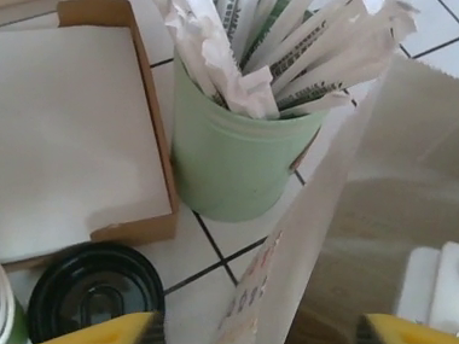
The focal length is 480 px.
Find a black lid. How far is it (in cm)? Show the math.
Location: (106, 280)
Endpoints: (29, 302), (154, 269)
Size in pixels = sqrt((154 - 29)**2 + (302 - 269)**2) = 129 px
True size ~ 8.3 cm
Depth = focal length * true size / size in pixels = 480 * 8.3 / 129 = 30.9 cm
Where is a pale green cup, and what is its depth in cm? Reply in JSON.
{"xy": [233, 159], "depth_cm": 30.9}
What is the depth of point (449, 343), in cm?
7.7
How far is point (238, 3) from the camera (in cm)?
29.8
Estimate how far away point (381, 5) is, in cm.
23.5
